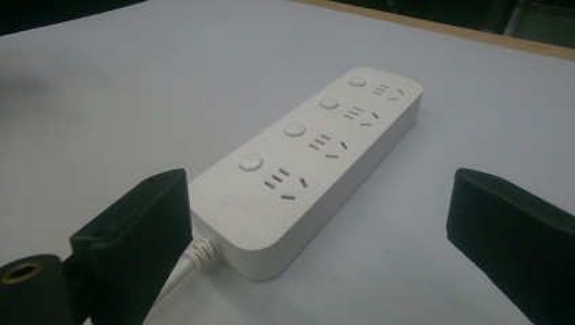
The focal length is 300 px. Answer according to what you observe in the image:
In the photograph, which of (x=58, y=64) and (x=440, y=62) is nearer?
(x=440, y=62)

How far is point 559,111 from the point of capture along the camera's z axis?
0.267 m

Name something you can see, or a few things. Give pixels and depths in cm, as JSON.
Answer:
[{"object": "power strip", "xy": [312, 159], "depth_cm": 18.3}]

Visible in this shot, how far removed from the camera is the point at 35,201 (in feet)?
0.683

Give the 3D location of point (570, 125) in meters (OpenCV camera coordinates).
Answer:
(0.244, -0.032, 0.253)

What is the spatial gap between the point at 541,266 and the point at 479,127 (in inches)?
8.81

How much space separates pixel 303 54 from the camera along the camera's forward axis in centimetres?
37.4

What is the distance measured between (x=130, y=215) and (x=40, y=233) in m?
0.177

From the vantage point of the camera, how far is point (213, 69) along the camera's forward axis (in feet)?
1.154

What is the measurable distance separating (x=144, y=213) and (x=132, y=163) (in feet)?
0.626

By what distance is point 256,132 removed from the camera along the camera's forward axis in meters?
0.259

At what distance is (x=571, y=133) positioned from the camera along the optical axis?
0.245 meters

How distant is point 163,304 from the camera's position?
0.502 ft

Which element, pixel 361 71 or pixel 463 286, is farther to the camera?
pixel 361 71

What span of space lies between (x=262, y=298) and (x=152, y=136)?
0.178 metres

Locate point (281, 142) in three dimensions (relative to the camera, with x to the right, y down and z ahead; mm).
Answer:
(-4, -13, 197)

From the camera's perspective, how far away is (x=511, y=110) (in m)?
0.270

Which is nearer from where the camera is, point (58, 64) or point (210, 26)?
point (58, 64)
